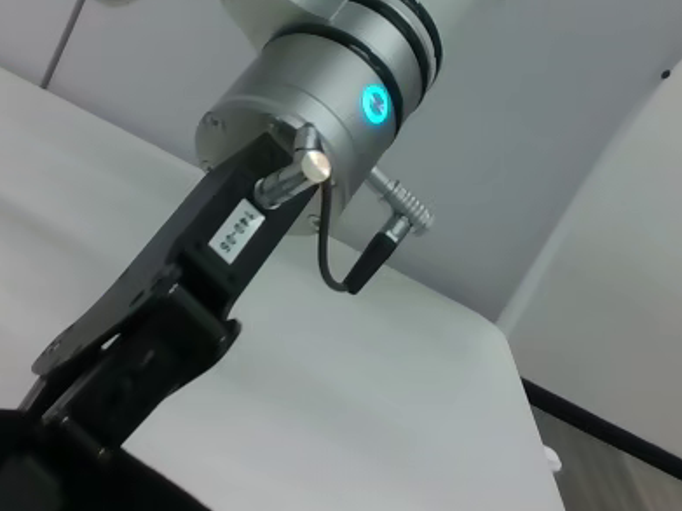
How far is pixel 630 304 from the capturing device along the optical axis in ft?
8.518

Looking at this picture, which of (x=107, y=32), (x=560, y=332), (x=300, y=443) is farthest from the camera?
(x=560, y=332)

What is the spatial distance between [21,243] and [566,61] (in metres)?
0.417

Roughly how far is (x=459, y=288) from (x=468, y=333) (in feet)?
0.239

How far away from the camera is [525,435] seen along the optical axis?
65.0 cm

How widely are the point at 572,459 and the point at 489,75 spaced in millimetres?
2134

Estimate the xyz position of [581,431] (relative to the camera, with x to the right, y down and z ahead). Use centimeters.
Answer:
(63.7, 46.7, 290.9)

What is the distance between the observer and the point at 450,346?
2.348 feet

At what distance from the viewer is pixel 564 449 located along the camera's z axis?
109.29 inches

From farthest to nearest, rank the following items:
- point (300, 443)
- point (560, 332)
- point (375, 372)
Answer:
1. point (560, 332)
2. point (375, 372)
3. point (300, 443)

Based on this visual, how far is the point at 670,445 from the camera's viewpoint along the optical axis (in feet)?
8.989

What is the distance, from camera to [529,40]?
75.6cm

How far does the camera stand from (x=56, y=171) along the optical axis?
2.087 feet

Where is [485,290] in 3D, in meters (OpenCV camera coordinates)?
(0.111, 0.026, 0.824)

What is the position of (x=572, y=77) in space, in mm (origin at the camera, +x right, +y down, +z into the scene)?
(165, -128, 766)

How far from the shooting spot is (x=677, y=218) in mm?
2512

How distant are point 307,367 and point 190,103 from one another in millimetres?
279

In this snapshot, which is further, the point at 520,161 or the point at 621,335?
the point at 621,335

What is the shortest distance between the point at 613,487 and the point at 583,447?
0.515 feet

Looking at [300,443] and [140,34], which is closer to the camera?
[300,443]

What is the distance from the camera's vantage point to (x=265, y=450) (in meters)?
0.474

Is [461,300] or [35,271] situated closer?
[35,271]

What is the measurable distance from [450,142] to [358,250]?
107 millimetres
